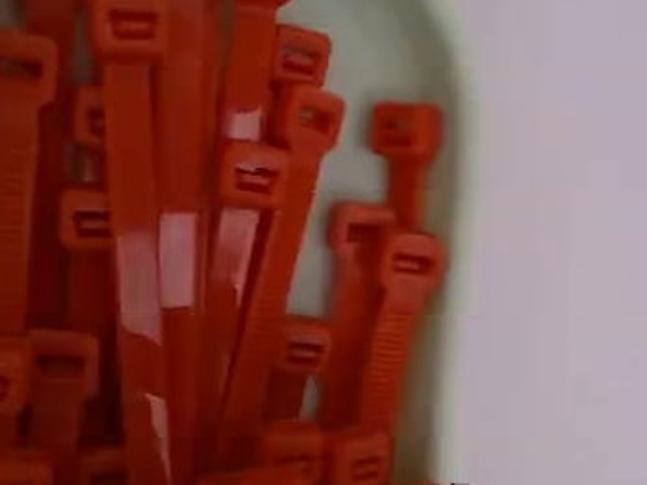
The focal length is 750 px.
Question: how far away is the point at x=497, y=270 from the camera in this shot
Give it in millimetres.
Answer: Roughly 131 millimetres.

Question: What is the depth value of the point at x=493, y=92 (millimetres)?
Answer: Its depth is about 127 millimetres.

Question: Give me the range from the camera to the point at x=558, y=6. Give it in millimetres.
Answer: Looks like 130 millimetres.

